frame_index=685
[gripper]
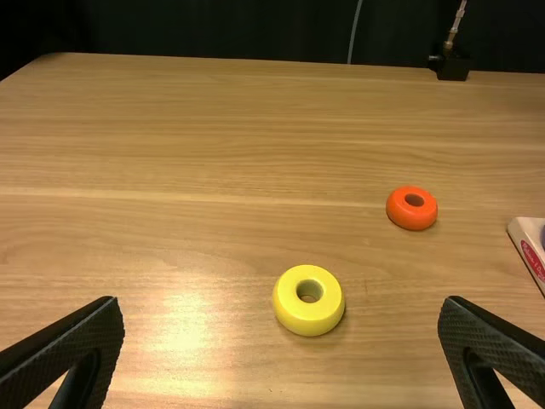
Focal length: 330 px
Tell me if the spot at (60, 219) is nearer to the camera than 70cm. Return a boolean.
True
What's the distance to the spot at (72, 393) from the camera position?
About 6.4cm.
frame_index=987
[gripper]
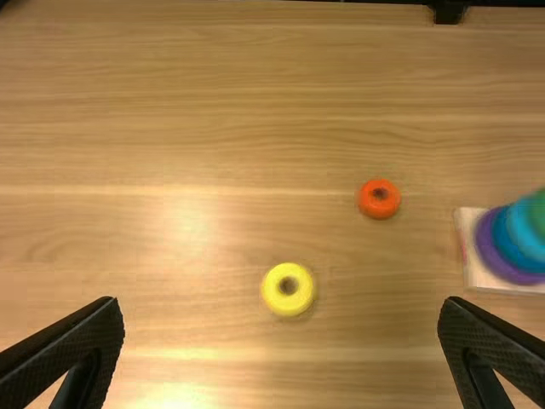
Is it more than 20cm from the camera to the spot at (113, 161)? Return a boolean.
True
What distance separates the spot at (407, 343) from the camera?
About 29.7cm.
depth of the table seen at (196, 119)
About 41.2cm.
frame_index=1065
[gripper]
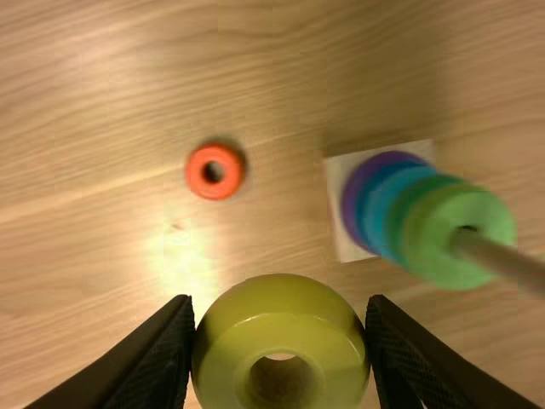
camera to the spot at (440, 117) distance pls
About 26.7cm.
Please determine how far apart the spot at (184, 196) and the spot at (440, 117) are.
About 21.5cm.
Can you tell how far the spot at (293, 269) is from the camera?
About 28.3cm.
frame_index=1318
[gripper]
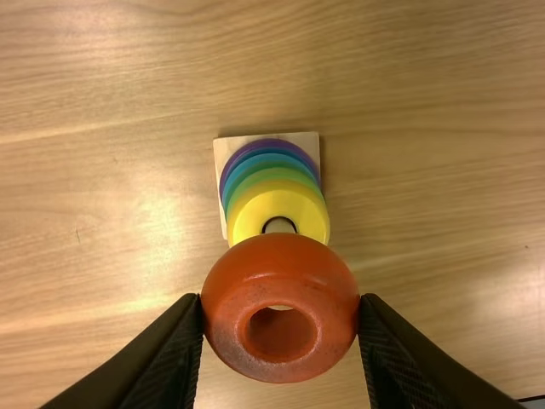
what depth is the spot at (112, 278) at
About 30.0cm.
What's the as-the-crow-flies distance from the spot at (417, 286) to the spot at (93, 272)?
About 30.2cm.
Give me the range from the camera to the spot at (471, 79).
About 28.1cm.
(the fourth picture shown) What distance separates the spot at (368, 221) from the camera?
About 30.3cm.
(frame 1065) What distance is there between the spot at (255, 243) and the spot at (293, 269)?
About 3.9cm.
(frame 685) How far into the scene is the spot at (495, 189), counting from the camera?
About 33.5cm.
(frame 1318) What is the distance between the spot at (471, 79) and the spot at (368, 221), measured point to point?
About 14.9cm.
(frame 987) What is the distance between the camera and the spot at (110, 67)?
About 45.2cm.
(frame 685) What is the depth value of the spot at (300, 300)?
About 21.4cm.
